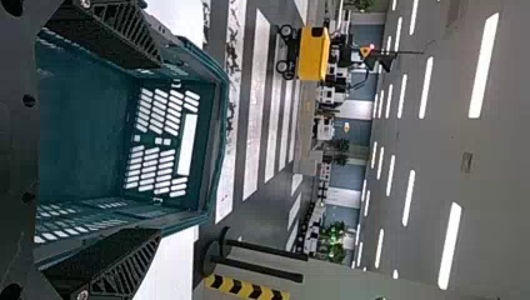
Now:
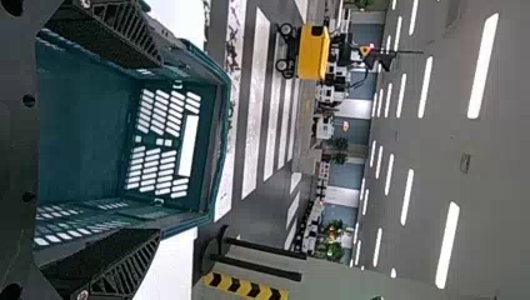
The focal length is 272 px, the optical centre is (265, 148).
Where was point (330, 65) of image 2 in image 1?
[331, 66]
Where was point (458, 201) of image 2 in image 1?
[460, 202]
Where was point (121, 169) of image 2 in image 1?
[120, 168]
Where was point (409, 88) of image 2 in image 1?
[410, 88]
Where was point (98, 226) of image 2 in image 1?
[95, 225]
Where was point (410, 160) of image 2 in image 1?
[412, 161]
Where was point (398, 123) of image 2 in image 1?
[399, 124]
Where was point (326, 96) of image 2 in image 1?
[327, 98]
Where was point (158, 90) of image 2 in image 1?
[156, 89]
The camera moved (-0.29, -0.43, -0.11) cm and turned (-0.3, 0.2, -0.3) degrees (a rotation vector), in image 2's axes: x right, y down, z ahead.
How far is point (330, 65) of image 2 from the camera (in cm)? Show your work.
Match in image 1: (331, 66)
Lens distortion: small
Without the rotation = (331, 66) rotated by (0.3, -0.2, 0.3) degrees = (331, 65)
Disparity in x = 331 - 330 = 1 px, too small to triangulate
Depth by eye ~ 866.0 cm
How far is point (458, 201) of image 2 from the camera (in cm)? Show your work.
Match in image 1: (460, 202)
Lens distortion: small
Without the rotation = (460, 202) rotated by (0.3, -0.2, 0.3) degrees = (458, 201)
Disparity in x = 458 - 458 = 0 px, too small to triangulate
Depth by eye ~ 357.3 cm
